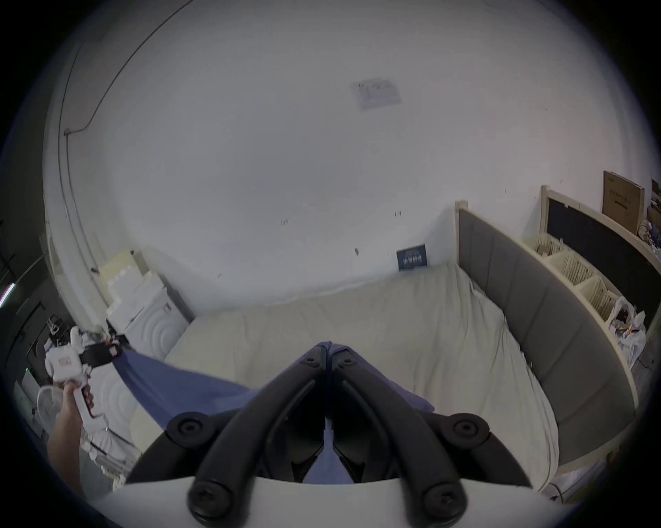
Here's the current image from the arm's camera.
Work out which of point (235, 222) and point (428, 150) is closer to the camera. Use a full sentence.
Out of point (235, 222) and point (428, 150), closest to the camera is point (428, 150).
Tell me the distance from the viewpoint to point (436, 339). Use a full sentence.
In camera coordinates, point (436, 339) has a depth of 0.62 m.
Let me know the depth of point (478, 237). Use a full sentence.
As far as I can tell, point (478, 237) is 0.69 m from the camera.
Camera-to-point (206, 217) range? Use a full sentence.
The camera sees point (206, 217) at a depth of 1.07 m.
